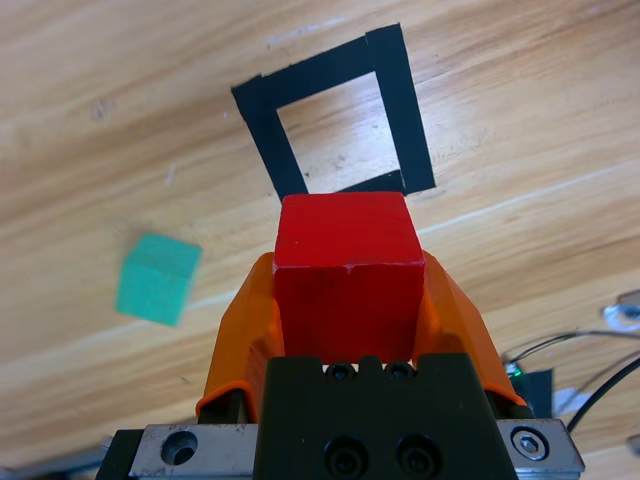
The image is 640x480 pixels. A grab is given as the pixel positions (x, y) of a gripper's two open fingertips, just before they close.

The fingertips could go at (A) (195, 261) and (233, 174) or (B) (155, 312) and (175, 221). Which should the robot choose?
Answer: B

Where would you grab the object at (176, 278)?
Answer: [[119, 256], [211, 283]]

